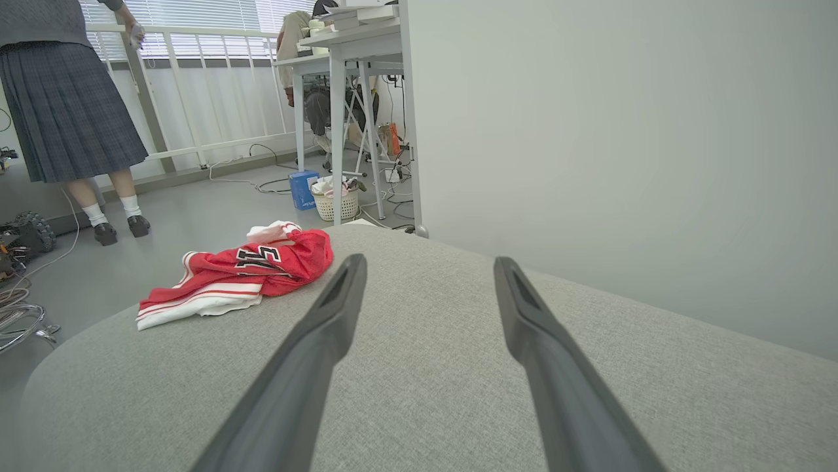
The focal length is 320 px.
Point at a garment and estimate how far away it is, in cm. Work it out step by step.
Location: (242, 275)
Opposite edges: (138, 308), (329, 239)
Apparent size = sqrt((329 - 138)^2 + (308 - 239)^2) = 203 px
Physical size: about 25.1 cm
Distance from the camera = focal length * physical size / apparent size = 320 * 25.1 / 203 = 39.6 cm
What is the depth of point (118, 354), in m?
0.34
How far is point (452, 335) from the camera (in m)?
0.31
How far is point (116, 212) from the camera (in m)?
2.00
